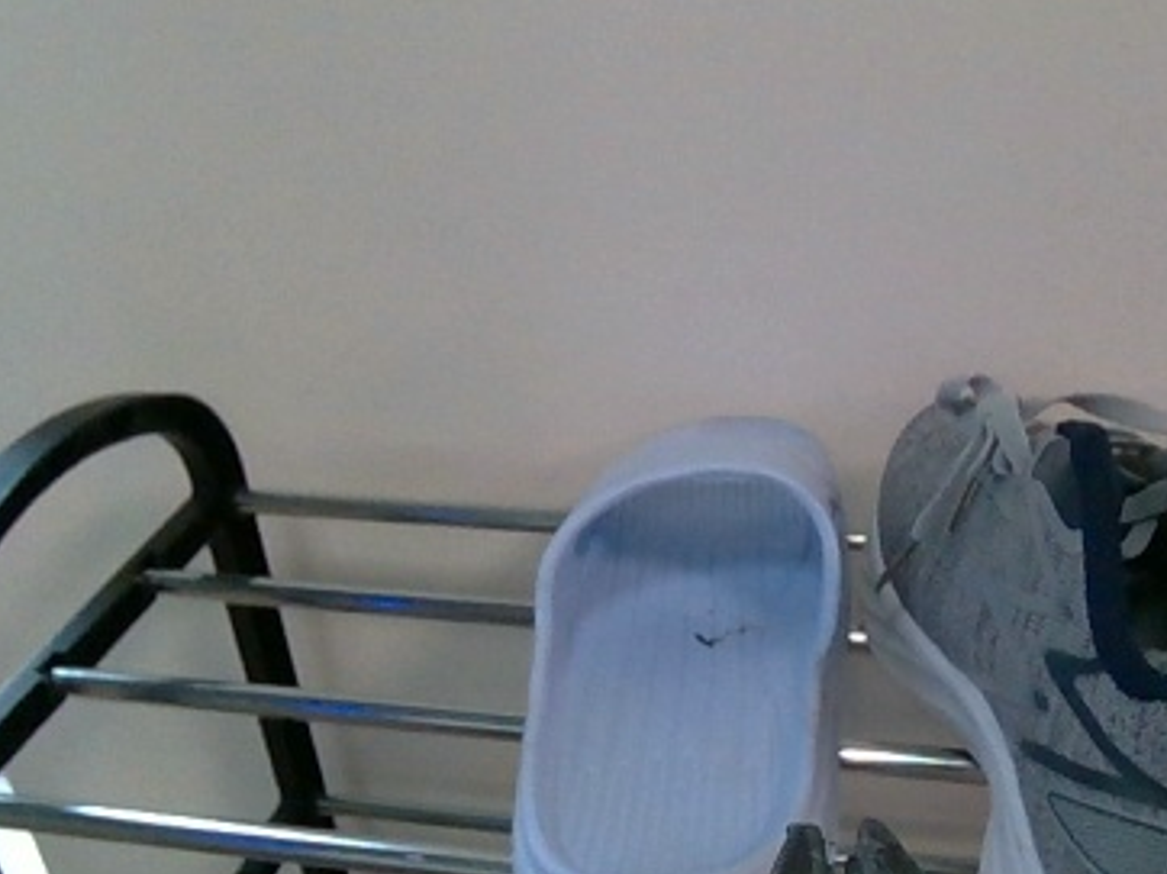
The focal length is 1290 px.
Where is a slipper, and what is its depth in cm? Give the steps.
Position in the image: (688, 672)
Endpoints: (529, 682), (835, 696)
Span in pixels = sqrt((835 - 529)**2 + (696 - 682)**2) = 306 px
Actual span ~ 8.9 cm
Distance = focal length * actual span / span in pixels = 1290 * 8.9 / 306 = 37.5 cm
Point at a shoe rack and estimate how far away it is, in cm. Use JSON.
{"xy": [107, 630], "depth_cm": 45.2}
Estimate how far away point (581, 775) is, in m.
0.35
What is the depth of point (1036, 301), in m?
0.47
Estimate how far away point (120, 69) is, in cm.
46.4
